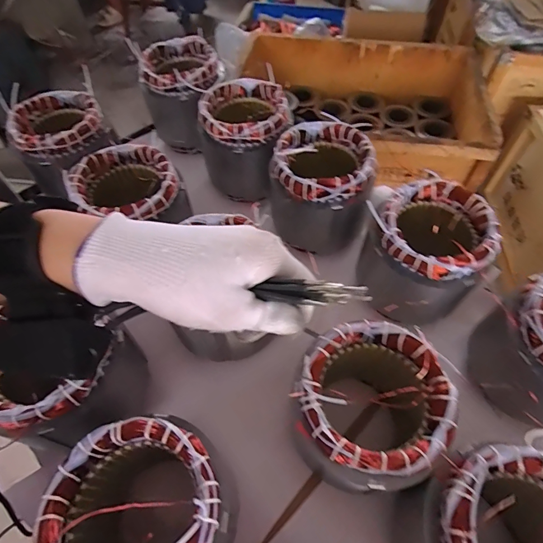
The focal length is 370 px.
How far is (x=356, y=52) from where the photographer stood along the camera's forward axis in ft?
4.926

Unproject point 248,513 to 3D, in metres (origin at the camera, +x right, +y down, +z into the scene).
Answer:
(-0.027, 0.283, 0.430)

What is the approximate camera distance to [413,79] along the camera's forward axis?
154.6 cm

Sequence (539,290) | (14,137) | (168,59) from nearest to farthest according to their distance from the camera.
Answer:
(539,290)
(14,137)
(168,59)

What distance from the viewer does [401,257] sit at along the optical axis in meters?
0.429

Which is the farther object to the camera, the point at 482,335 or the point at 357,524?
the point at 482,335

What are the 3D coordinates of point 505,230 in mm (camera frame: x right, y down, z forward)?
(964, -169, 1513)

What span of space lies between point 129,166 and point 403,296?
44.1 cm

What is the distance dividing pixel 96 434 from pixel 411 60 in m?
1.724

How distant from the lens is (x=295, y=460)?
450 millimetres

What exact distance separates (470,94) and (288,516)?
141.1 cm

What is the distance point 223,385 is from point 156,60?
613mm

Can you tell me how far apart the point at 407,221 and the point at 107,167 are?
0.442 metres

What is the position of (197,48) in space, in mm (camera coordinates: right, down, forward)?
(-142, -429, 710)

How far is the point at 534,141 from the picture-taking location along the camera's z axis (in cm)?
138.4

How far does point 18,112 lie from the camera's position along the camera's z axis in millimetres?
587

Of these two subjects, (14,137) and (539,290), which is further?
(14,137)

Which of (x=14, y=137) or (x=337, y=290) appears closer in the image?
(x=337, y=290)

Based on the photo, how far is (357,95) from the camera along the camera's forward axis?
1.614 meters

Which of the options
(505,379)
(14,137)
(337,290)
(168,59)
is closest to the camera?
(337,290)

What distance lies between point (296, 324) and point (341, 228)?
13.96 inches

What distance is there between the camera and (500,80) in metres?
1.479

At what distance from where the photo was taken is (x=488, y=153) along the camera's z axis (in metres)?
1.122
